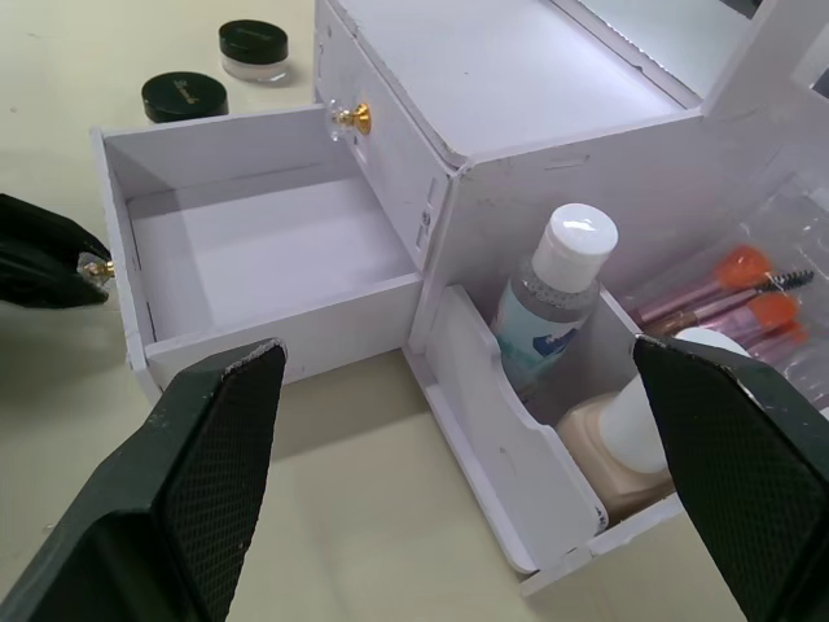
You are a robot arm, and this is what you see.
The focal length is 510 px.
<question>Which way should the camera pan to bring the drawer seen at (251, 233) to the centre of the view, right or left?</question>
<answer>left</answer>
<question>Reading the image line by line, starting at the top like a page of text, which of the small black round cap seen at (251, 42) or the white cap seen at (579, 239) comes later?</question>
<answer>the white cap</answer>
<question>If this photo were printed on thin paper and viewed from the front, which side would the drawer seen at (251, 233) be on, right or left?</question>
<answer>left</answer>
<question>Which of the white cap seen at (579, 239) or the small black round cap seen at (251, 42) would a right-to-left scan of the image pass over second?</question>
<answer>the small black round cap</answer>
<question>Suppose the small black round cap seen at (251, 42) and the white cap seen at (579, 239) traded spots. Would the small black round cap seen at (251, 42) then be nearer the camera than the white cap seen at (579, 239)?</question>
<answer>yes</answer>
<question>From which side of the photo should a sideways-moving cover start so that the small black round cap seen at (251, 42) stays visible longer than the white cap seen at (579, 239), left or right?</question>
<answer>right</answer>
